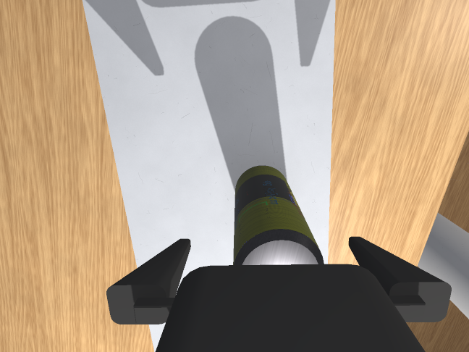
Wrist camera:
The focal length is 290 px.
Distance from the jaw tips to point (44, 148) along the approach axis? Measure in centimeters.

10.6

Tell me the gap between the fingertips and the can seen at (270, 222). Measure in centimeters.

1.8

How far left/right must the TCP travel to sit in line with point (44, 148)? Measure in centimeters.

20.7 left

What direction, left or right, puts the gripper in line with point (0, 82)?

left

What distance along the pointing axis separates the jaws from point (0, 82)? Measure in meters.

0.104

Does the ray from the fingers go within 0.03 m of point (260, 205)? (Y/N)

Y

